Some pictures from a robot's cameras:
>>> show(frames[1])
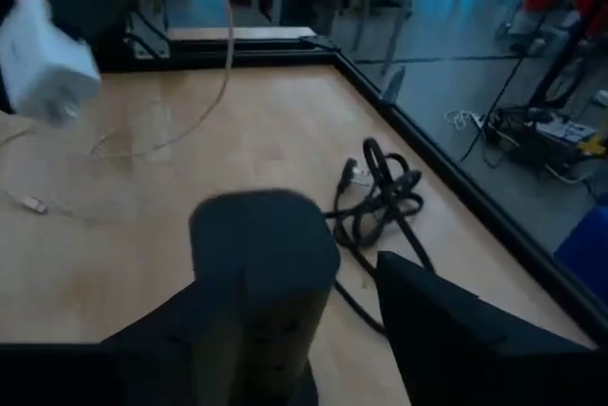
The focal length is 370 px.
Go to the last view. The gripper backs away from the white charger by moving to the right.
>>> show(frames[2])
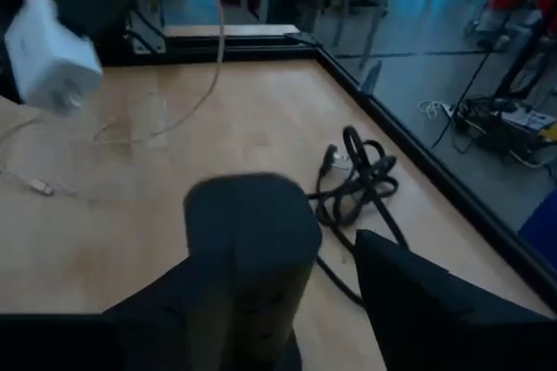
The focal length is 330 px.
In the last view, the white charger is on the left.
